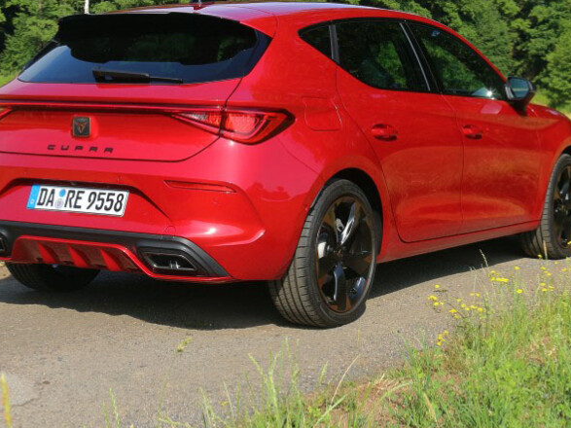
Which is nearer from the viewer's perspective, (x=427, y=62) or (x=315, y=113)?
(x=315, y=113)

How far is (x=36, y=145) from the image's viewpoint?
18.9 feet

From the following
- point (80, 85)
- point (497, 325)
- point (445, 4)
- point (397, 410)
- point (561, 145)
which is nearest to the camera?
point (397, 410)

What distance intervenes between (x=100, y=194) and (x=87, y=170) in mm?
142

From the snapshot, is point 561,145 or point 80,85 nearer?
point 80,85

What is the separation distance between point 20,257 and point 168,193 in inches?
39.9

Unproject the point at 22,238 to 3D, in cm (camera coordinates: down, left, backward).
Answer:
(13, 138, -568)

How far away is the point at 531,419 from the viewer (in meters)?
3.49

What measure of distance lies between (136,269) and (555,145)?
392 centimetres

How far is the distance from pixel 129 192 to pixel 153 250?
34 cm

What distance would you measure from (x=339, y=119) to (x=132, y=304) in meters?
1.73

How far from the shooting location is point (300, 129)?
552 centimetres

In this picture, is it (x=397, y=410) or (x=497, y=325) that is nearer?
(x=397, y=410)

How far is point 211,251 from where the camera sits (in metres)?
5.26

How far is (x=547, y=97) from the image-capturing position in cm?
7779

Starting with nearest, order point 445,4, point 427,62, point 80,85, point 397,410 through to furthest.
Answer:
point 397,410 → point 80,85 → point 427,62 → point 445,4

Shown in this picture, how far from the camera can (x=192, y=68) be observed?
5530mm

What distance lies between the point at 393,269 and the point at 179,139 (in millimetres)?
2906

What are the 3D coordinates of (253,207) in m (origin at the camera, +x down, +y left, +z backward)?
(-0.03, 0.16, -5.30)

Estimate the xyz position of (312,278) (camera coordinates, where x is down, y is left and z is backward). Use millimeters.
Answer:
(333, -141, -5627)

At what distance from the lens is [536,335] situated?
15.0ft

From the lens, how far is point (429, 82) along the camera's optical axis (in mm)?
6834

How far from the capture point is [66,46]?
6.10m
